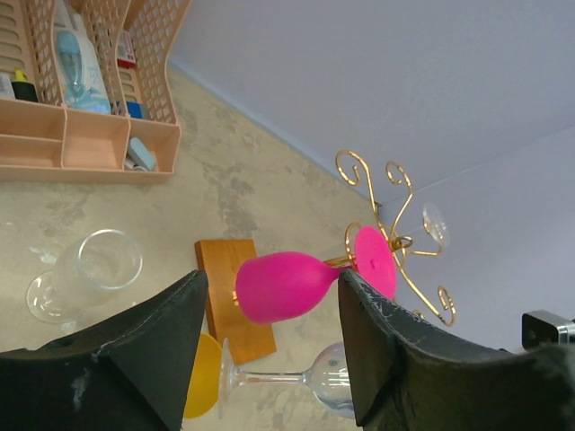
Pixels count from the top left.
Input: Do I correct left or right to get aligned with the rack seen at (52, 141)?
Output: left
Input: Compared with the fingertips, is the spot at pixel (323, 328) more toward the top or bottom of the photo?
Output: bottom
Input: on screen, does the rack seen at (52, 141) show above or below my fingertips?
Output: above
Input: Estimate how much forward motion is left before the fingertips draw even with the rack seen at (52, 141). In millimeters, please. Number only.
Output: 284
